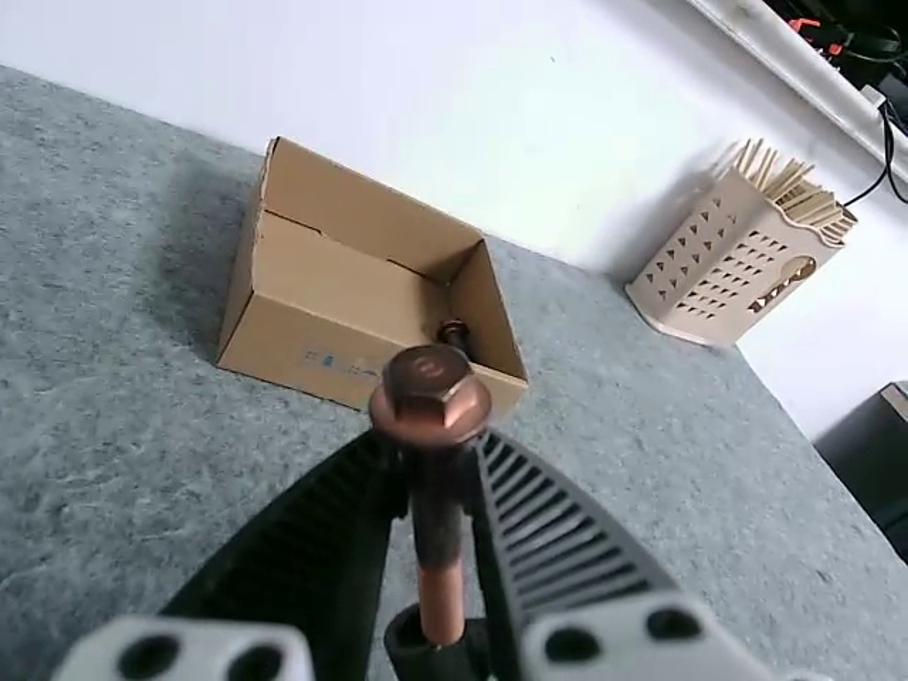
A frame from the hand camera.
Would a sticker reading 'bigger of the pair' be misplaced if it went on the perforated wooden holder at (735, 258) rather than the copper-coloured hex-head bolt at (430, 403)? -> No.
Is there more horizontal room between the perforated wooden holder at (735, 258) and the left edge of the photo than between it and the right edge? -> Yes.
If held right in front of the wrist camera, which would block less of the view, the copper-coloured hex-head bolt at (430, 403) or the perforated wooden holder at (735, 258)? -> The copper-coloured hex-head bolt.
